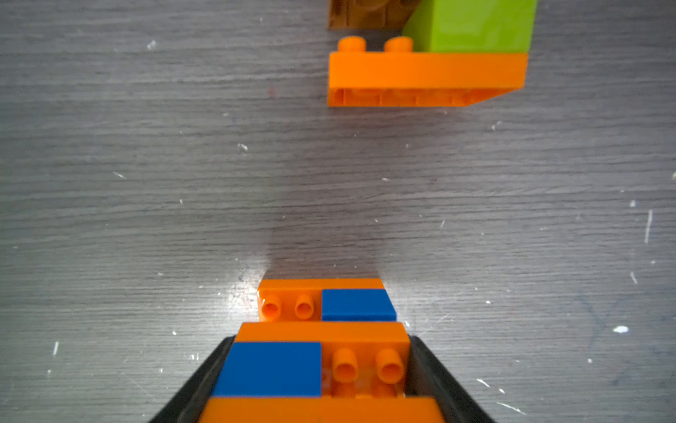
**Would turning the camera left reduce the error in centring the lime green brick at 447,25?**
no

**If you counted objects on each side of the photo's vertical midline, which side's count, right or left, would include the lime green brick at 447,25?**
right

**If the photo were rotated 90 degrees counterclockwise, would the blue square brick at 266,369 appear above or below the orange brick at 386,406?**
below

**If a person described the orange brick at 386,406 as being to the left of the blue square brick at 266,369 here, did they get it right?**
no

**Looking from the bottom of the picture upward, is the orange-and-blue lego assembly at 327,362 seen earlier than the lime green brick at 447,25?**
yes

